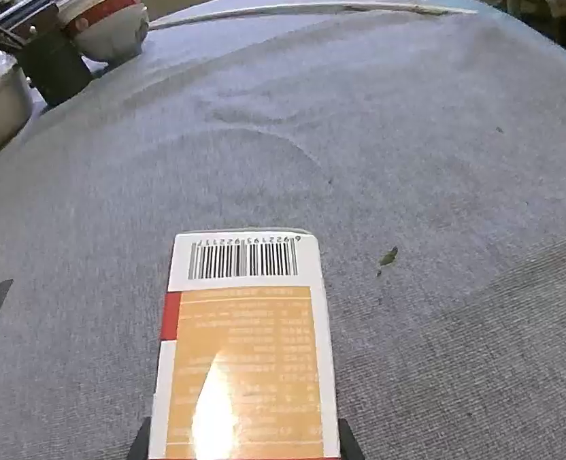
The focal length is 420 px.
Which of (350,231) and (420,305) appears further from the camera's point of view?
(350,231)

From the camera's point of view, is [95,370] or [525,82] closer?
[95,370]

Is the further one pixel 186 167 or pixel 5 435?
pixel 186 167

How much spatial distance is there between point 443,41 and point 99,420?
0.374 m

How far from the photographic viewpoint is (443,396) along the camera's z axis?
0.422 ft

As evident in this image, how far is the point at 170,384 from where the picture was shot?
0.091 metres

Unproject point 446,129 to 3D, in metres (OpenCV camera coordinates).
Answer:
(0.097, -0.063, 0.233)

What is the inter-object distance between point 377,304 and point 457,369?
4.2 centimetres

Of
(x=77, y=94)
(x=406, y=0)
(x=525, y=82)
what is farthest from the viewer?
(x=77, y=94)

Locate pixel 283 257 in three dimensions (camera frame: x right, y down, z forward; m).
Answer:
(0.000, 0.008, 0.118)

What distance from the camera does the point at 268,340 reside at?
100 millimetres

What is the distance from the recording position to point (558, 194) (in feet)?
0.579

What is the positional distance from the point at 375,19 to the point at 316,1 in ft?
0.429

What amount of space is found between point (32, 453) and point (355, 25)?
0.442 m

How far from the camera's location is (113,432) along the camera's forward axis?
0.148 m

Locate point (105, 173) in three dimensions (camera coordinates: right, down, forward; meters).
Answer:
(-0.134, -0.048, 0.301)

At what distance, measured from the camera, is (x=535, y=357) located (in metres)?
0.128

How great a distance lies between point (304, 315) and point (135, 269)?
13.7 cm

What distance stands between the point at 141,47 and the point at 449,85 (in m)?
0.460

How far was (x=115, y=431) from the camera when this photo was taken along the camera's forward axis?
0.484 ft

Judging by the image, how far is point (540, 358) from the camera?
4.98 inches

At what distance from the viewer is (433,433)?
12.0 centimetres

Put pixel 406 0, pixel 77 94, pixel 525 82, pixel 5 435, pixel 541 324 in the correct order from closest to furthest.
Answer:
pixel 541 324 < pixel 5 435 < pixel 525 82 < pixel 406 0 < pixel 77 94
